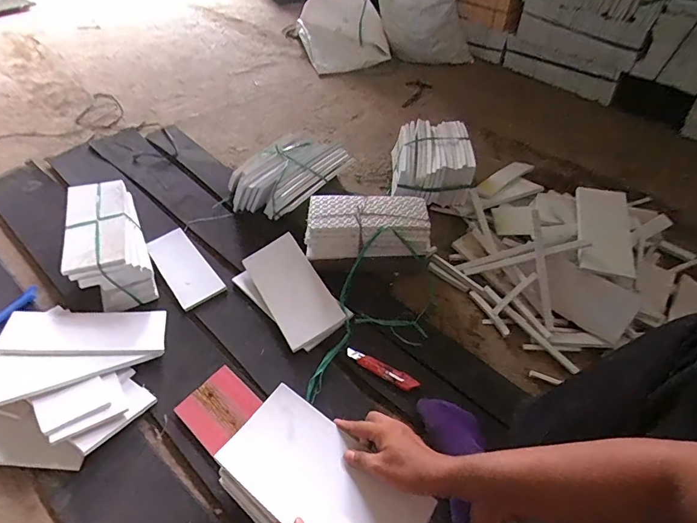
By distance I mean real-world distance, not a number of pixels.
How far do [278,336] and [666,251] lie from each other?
3.133 feet

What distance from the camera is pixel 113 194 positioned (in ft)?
3.133

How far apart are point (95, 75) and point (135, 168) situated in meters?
0.662

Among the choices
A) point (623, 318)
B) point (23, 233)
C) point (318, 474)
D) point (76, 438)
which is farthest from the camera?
point (23, 233)

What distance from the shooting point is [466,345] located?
910 millimetres

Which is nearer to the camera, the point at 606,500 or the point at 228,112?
the point at 606,500

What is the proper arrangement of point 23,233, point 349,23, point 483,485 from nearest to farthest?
point 483,485 < point 23,233 < point 349,23

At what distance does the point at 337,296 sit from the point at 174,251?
0.417 metres

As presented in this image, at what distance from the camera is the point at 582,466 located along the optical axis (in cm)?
42.8

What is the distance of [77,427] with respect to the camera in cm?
70.0

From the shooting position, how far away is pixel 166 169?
1239mm

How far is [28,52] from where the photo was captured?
1.673 m

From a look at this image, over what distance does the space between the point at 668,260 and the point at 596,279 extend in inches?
11.73

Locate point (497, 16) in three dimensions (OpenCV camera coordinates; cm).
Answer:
(67.3, -111.0, 189.2)

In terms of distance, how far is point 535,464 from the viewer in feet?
1.509

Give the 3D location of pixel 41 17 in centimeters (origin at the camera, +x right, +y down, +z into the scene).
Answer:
(-143.5, -114.0, 192.4)

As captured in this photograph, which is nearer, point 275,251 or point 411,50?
point 275,251

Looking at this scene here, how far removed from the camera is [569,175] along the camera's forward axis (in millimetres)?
1380

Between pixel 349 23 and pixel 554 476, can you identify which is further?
pixel 349 23

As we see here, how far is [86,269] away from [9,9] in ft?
6.340

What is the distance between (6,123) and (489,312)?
1.656m

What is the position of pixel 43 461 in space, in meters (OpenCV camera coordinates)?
(-0.530, 0.347, 0.707)

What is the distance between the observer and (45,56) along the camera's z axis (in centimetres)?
166.3
